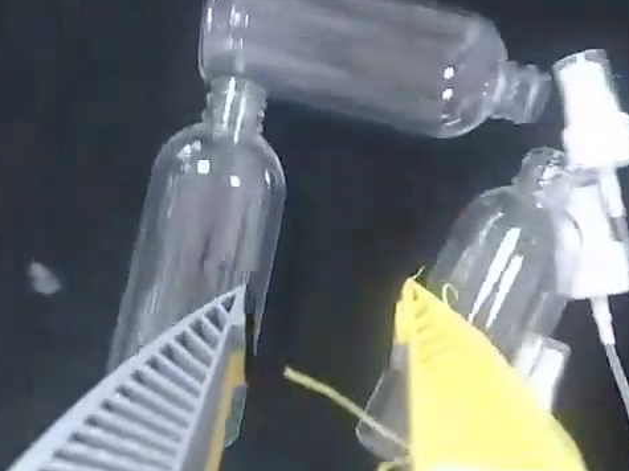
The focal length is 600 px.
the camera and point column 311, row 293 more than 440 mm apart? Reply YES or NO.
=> NO
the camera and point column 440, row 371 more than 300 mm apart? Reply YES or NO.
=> NO
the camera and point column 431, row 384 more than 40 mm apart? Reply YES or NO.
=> YES
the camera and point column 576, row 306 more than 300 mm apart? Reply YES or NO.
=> NO
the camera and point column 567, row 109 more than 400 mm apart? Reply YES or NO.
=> NO
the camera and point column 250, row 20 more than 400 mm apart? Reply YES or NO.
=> NO
